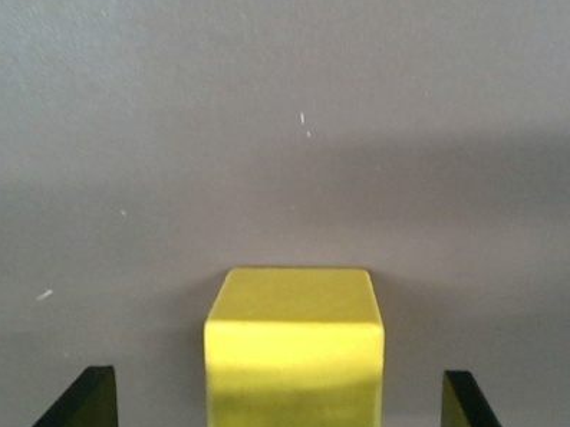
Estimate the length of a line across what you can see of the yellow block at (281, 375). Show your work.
True size ~ 4.7 cm
Endpoints: (207, 375), (381, 375)
Size in the image = 381 - 207 = 174 px
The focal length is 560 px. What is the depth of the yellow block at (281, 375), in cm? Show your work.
Distance = focal length * true size / size in the image = 560 * 4.7 / 174 = 15.1 cm
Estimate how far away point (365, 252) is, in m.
0.196
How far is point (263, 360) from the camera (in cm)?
14.9
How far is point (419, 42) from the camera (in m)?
0.184
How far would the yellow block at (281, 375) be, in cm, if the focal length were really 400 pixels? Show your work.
Distance = focal length * true size / size in the image = 400 * 4.7 / 174 = 10.8 cm
